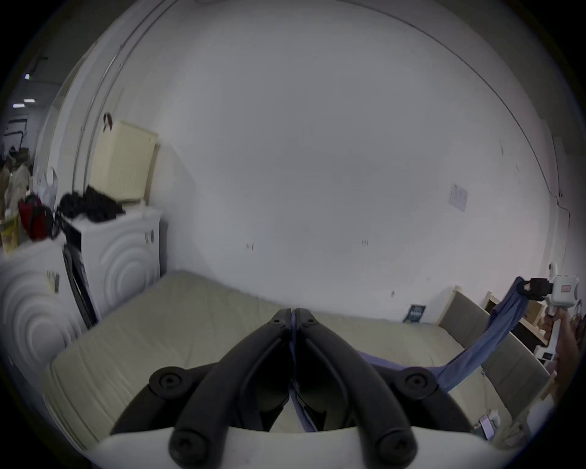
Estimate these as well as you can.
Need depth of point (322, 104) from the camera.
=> approx. 823 millimetres
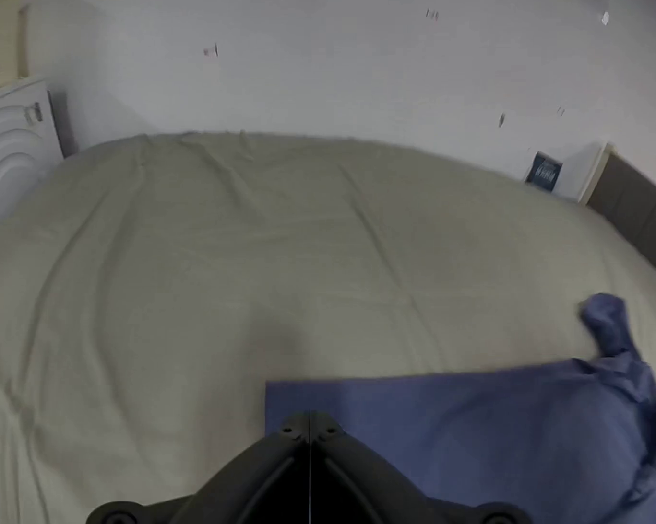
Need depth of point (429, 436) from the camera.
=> approx. 163 millimetres
